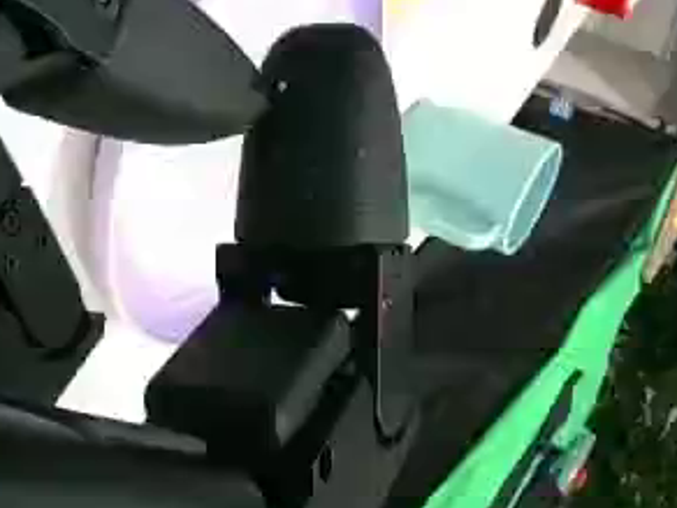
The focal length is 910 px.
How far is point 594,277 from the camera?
107.9 centimetres

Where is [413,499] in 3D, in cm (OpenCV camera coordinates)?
(7.6, 25.2, 93.0)

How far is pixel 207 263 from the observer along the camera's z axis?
0.434m

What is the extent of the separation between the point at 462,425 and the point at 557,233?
28.1 cm

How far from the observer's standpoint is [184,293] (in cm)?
41.7

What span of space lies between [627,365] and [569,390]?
2758 millimetres

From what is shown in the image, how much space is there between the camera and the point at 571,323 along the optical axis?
3.449 feet

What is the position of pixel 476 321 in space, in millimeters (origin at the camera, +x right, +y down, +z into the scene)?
(156, 78, 1051)

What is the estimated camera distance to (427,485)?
3.085ft

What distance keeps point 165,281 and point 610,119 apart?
924 millimetres

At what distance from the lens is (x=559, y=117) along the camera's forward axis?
1.211 meters

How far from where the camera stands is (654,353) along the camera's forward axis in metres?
3.789

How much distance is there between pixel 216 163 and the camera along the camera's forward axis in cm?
41.0

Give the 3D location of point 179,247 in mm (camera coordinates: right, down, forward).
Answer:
(-72, -3, 409)

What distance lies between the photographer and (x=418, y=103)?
2.022 ft

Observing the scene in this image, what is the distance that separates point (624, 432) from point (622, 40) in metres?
2.188

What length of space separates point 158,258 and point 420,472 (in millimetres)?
622
